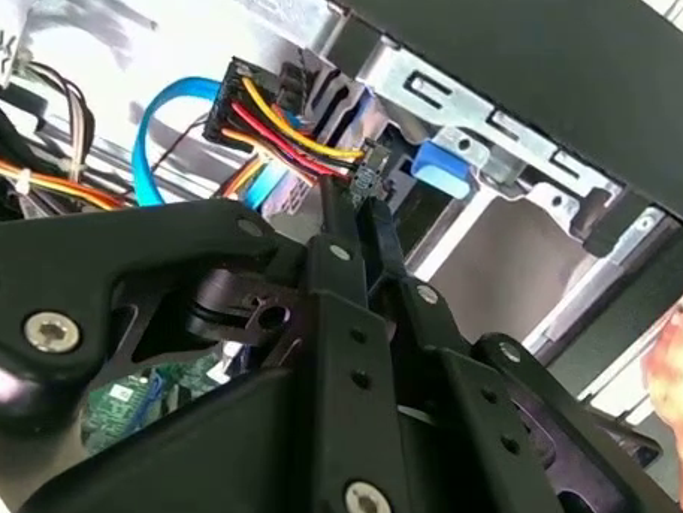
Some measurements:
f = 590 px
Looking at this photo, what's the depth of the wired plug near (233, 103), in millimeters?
179 millimeters.
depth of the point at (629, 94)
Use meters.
0.148 meters.
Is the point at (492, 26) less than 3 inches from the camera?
No.
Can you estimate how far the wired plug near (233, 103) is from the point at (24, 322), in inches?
4.9 inches.
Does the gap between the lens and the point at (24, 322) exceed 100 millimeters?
No.
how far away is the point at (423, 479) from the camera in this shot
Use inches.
3.3 inches.
